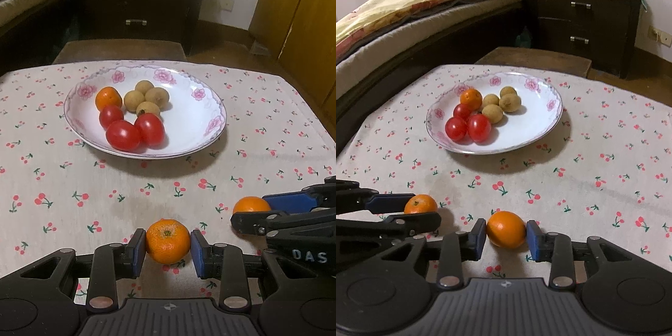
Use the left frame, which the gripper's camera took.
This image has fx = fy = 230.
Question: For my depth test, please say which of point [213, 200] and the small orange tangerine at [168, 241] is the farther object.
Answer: point [213, 200]

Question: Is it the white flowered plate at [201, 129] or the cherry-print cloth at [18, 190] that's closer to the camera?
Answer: cherry-print cloth

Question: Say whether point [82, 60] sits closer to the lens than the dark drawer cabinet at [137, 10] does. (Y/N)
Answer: Y

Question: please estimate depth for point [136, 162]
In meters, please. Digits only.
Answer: 0.234

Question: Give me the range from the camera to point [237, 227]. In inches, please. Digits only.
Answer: 7.1

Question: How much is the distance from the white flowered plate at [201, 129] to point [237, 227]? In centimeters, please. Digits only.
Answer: 12.7

